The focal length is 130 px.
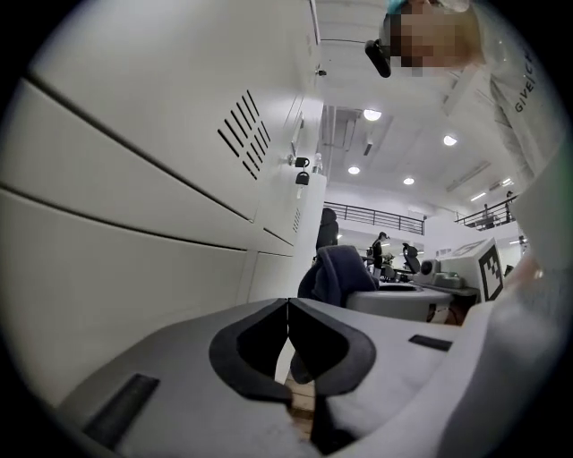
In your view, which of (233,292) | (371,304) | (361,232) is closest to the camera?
(371,304)

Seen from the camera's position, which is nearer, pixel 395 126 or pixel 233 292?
pixel 233 292

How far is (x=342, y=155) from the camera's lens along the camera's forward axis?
4847 mm

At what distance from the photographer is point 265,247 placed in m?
0.20

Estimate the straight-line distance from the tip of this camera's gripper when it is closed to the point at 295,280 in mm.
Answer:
389

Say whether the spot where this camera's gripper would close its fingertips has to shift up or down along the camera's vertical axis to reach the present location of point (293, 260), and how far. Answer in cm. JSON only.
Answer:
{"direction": "down", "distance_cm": 5.2}

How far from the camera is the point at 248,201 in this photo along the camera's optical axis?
0.428ft

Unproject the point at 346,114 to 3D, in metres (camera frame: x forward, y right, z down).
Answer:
(3.247, 1.864, -3.586)

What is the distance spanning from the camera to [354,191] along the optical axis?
5.98 meters

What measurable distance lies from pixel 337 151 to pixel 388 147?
192.8cm

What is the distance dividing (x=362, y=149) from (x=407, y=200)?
11.277 ft

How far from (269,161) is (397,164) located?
6372mm

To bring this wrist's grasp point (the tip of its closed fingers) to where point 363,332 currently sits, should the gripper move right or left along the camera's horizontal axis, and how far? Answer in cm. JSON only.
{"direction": "right", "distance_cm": 2.9}

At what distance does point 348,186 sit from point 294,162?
6771mm

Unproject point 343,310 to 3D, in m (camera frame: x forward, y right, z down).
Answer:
(0.079, 0.038, 0.055)

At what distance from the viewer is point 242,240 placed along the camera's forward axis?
0.13 metres

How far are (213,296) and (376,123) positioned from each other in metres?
5.35

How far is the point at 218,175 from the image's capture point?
0.09 meters

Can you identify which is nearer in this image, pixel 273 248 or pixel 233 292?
pixel 233 292

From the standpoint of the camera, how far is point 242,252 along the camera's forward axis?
135 mm

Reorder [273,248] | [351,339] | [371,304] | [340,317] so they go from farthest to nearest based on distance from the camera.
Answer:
[273,248] > [371,304] > [340,317] > [351,339]

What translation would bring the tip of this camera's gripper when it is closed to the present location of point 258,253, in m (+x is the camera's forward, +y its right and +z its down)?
(0.063, -0.046, -0.021)

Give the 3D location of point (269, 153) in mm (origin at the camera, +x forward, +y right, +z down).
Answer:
(152, -22, -93)

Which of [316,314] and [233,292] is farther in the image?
[233,292]

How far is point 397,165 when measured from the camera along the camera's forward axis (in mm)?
4165

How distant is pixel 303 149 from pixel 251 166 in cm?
26.0

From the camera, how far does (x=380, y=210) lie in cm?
566.0
